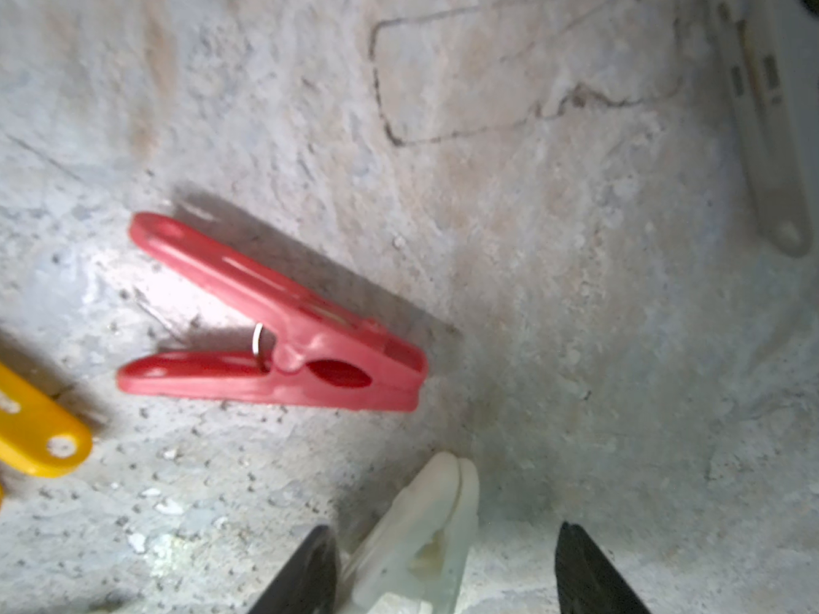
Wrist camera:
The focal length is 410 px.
Estimate how far the white clothespin at (409,560) sits to the left or right of the gripper tips.
Answer: 0.007 m to the left
Must the jaws be moved left so they line up with the red clothespin at (339,363)?
Answer: yep
Give the up/down error between the gripper's forward axis and the red clothespin at (339,363), measured in the wrist camera view.
Answer: 0.045 m up
Along the viewing direction, how far away is the white clothespin at (409,560)?
Answer: roughly 0.093 m
